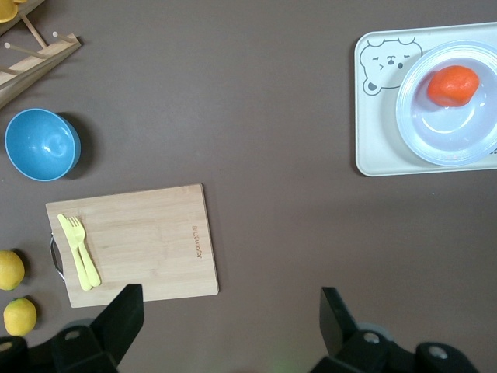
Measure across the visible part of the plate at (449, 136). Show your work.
Actual size ≈ 22.5 cm
Opposite edges: (446, 43), (446, 165)
Apparent size = 165 − 43 = 122 px
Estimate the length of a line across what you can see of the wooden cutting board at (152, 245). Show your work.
Actual size ≈ 32.5 cm
Opposite edges: (61, 257), (209, 239)
Apparent size = √((209 − 61)² + (257 − 239)²) = 149 px
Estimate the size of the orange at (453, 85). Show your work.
Actual size ≈ 7.0 cm
Opposite edges: (453, 65), (453, 106)
Apparent size = 106 − 65 = 41 px
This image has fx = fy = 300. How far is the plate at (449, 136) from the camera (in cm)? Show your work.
Distance from the camera = focal length × actual size ÷ apparent size = 300 × 22.5 ÷ 122 = 55.3 cm
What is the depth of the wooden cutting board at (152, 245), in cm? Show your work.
Distance from the camera = focal length × actual size ÷ apparent size = 300 × 32.5 ÷ 149 = 65.4 cm
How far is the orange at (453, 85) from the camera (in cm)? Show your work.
Distance from the camera = focal length × actual size ÷ apparent size = 300 × 7.0 ÷ 41 = 51.2 cm
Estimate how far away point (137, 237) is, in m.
0.624
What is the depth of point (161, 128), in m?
0.598
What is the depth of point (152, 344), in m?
0.680
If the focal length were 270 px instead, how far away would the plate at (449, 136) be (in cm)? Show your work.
Distance from the camera = focal length × actual size ÷ apparent size = 270 × 22.5 ÷ 122 = 49.8 cm
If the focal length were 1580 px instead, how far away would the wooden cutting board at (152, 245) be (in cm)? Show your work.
Distance from the camera = focal length × actual size ÷ apparent size = 1580 × 32.5 ÷ 149 = 344.6 cm
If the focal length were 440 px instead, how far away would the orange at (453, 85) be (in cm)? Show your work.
Distance from the camera = focal length × actual size ÷ apparent size = 440 × 7.0 ÷ 41 = 75.1 cm
